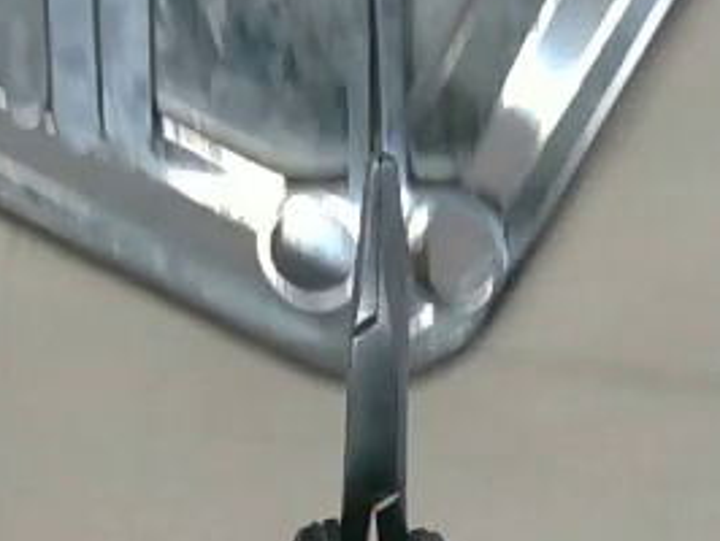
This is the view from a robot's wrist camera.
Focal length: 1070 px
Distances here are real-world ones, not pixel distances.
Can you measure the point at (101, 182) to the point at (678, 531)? 16.2 cm
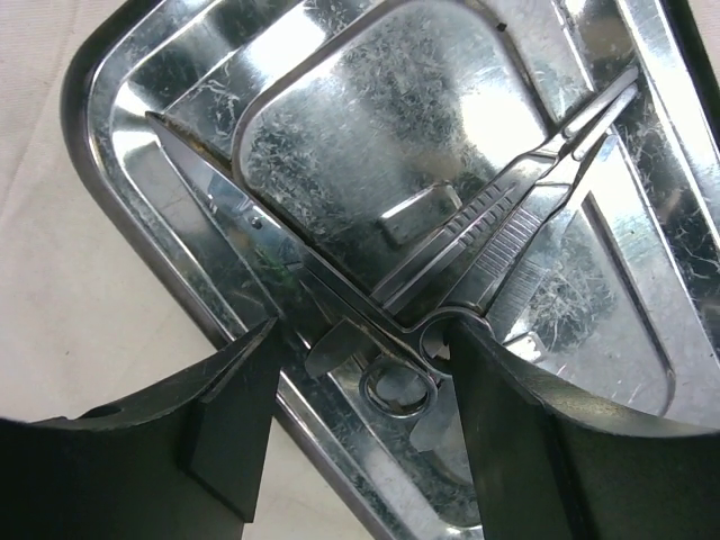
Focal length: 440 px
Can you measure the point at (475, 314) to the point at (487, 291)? 0.8 cm
